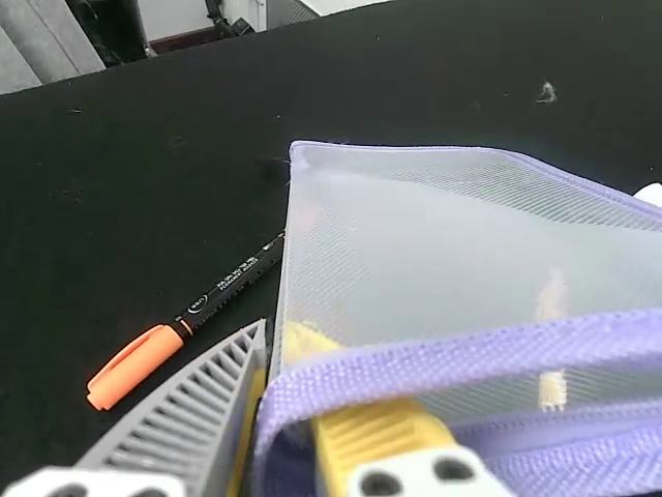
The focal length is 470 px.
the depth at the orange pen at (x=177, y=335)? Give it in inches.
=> 8.2 inches
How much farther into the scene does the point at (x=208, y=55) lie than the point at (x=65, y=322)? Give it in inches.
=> 5.4 inches
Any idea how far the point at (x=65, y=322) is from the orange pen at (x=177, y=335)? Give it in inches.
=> 2.2 inches
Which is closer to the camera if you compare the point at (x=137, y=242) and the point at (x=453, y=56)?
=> the point at (x=137, y=242)
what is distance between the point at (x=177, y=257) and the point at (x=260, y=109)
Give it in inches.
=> 5.1 inches
